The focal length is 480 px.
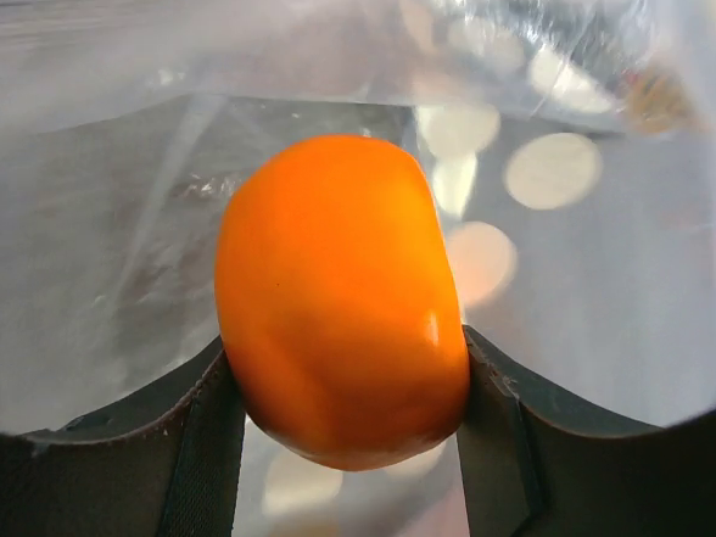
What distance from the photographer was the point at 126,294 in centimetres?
17.9

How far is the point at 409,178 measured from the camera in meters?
0.118

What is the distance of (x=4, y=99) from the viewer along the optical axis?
154mm

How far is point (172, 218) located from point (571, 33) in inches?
7.64

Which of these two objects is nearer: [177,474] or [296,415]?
[177,474]

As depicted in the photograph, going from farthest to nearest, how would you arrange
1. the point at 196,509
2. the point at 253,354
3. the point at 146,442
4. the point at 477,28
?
the point at 477,28
the point at 253,354
the point at 196,509
the point at 146,442

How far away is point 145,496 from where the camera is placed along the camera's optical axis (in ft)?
0.226

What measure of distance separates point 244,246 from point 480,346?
61 mm

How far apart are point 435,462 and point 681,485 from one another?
26.3 centimetres

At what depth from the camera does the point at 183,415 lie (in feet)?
0.272

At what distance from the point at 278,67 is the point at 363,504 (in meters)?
0.223

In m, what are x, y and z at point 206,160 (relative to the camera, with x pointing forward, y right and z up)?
(0.194, -0.061, 0.044)

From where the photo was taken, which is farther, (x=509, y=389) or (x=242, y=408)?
(x=242, y=408)

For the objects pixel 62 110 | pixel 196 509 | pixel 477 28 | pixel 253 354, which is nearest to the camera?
pixel 196 509

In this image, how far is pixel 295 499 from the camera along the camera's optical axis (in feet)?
0.750

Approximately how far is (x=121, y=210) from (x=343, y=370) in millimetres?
120

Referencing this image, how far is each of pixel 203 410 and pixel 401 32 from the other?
204mm

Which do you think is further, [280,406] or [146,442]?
[280,406]

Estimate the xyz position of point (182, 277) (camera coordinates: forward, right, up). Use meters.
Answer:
(0.191, -0.070, -0.003)

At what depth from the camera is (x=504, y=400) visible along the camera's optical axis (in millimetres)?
83

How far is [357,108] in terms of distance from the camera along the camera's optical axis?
237 mm

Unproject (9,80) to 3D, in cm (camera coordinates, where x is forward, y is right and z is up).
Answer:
(15.5, -11.2, 6.0)

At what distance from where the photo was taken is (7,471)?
4.3 centimetres
